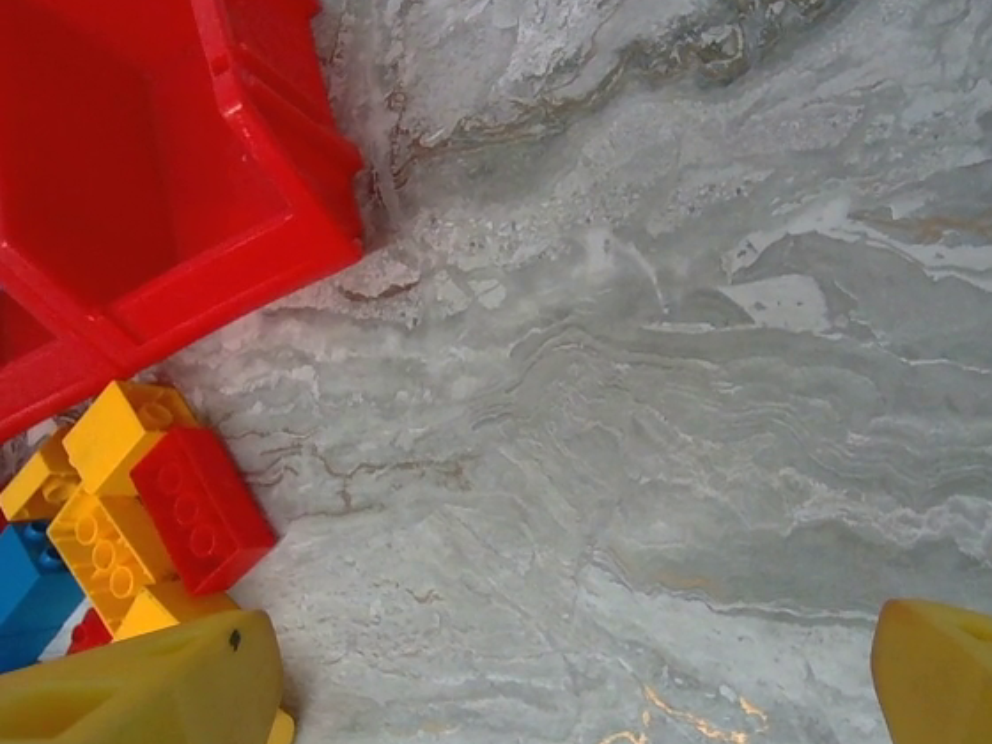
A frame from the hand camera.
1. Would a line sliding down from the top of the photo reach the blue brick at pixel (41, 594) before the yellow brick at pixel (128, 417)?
no
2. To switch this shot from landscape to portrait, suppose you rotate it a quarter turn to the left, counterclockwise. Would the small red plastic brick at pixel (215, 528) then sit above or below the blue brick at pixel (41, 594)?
above
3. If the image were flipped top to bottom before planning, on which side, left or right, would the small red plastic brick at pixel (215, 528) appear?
left
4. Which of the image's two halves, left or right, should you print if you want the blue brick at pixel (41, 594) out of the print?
right
